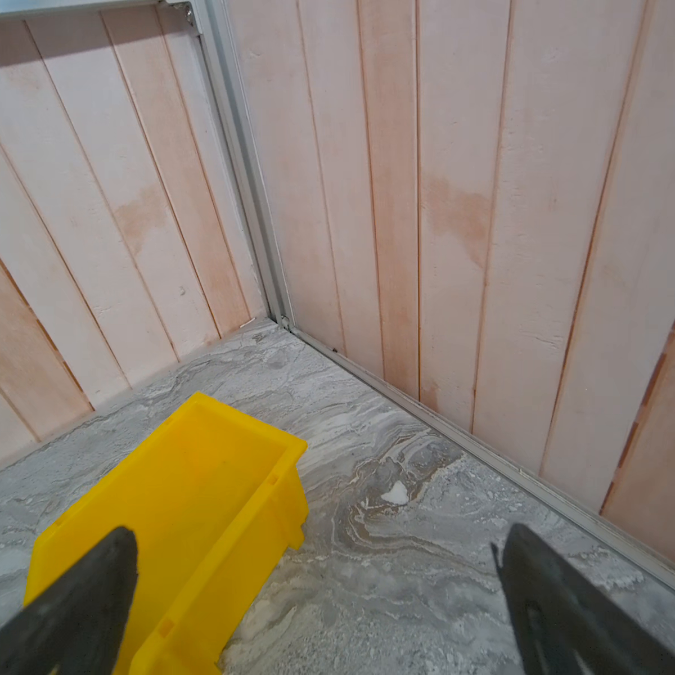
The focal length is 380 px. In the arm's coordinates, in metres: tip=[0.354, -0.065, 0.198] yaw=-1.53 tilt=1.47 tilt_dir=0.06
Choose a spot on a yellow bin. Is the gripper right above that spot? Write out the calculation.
Yellow bin: at (183, 513)
Where the gripper would land: below the picture
Gap right in the picture ≈ -0.156 m
Gap up in the picture ≈ 0.145 m
Picture right, in the arm's axes = (cos(yaw), sin(yaw)) = (cos(-1.53), sin(-1.53)) = (0.041, -0.999)
Picture up, in the arm's axes = (-sin(yaw), cos(yaw)) = (0.999, 0.041)
Move = gap right * picture right + gap up * picture up = -0.156 * (0.041, -0.999) + 0.145 * (0.999, 0.041) = (0.138, 0.162) m
Target = tip + move = (0.354, -0.065) + (0.138, 0.162) = (0.492, 0.097) m
Distance to move = sqrt(0.138^2 + 0.162^2) = 0.213 m
Lined up (within 0.02 m)? 0.213 >= 0.02, so no
